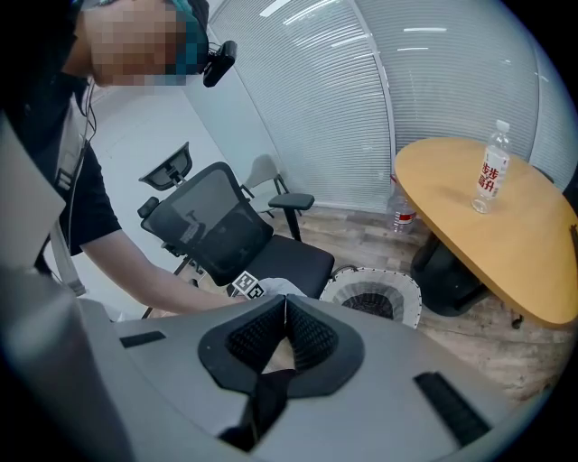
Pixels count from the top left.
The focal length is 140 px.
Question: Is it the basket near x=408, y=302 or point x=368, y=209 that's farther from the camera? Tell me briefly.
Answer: Point x=368, y=209.

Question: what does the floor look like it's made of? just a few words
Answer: wood or wood-look planks

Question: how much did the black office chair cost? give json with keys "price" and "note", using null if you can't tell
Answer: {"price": null, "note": "can't tell the chair's price from the photo"}

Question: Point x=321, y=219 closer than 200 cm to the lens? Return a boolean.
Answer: true

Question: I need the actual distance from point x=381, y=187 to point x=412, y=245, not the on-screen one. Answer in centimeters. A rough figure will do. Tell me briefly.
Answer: ~56 cm

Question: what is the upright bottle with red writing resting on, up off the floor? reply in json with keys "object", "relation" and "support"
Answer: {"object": "bottle", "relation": "on", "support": "round-edged table"}

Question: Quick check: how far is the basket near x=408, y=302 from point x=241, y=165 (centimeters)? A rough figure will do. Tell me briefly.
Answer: Roughly 229 cm in a straight line.

